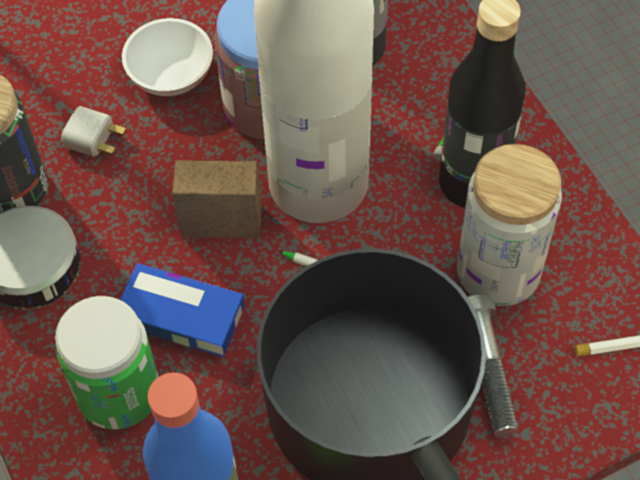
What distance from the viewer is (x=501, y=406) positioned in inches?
41.46

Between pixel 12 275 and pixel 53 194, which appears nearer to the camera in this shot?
pixel 12 275

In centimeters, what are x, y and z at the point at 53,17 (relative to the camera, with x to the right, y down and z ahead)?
(-25.3, -21.2, 128.3)

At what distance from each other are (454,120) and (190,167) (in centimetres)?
21.9

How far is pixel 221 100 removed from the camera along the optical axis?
1.23m

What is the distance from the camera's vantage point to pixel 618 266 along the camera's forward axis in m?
1.14

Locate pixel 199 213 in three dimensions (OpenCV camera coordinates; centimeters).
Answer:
(-10.0, -2.2, 112.4)

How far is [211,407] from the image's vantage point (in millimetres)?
1080

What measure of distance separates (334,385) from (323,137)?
20.0 cm

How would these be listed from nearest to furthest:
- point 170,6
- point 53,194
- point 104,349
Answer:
point 104,349
point 53,194
point 170,6

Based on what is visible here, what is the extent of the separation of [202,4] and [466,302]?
1.455 feet

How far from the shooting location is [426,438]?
96.5 centimetres

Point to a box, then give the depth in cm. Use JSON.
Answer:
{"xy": [183, 309], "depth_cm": 110.1}

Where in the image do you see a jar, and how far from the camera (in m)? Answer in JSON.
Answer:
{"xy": [508, 223], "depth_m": 1.007}

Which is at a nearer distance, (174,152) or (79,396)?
(79,396)

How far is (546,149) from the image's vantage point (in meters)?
1.20

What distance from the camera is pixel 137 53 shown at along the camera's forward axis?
124.2 cm

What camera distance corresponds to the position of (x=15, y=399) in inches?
42.77

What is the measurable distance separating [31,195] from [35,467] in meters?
0.24
